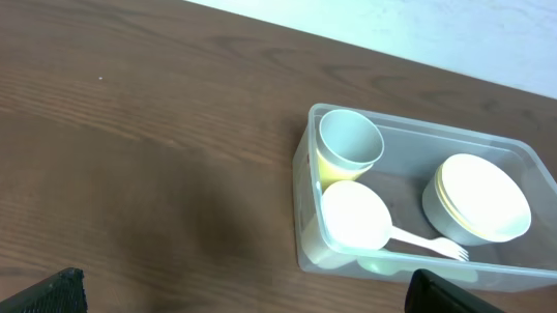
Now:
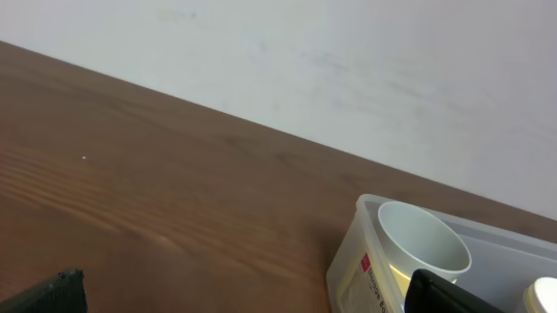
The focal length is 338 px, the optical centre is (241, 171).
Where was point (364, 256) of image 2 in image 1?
[308, 154]
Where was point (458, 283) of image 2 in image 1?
[393, 160]
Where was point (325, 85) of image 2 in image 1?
out of view
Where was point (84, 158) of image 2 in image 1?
[100, 78]
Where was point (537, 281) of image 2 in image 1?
[449, 158]
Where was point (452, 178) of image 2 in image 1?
[430, 59]
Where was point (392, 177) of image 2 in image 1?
[372, 63]
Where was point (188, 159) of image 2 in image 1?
[185, 67]
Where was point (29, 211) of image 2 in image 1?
[73, 131]
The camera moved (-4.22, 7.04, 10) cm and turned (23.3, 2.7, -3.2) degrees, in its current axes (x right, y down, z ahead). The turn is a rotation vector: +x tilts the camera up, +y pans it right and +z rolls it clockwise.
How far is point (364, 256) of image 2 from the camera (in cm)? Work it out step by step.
Same point in image 1: (308, 154)
Lens distortion: small
With the camera's turn undone = (308, 154) rotated by (-23.3, -2.7, 3.2) degrees = (292, 300)
Disparity in x = 292 - 364 = -72 px
Pixels from centre = 292 - 241 = 51 px
Depth = (focal length * move right - pixels from centre * move ahead) / disparity = (338 * (-4.22) - 51 * 10) / (-72) = (-1426.36 - 510) / (-72) = -1936.36 / (-72) = 26.9 cm
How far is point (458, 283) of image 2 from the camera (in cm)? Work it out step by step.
Same point in image 1: (393, 160)
Lens distortion: small
With the camera's turn undone = (393, 160) rotated by (-23.3, -2.7, 3.2) degrees = (381, 311)
Disparity in x = 381 - 458 = -77 px
Pixels from centre = 381 - 241 = 140 px
Depth = (focal length * move right - pixels from centre * move ahead) / disparity = (338 * (-4.22) - 140 * 10) / (-77) = (-1426.36 - 1400) / (-77) = -2826.36 / (-77) = 36.7 cm
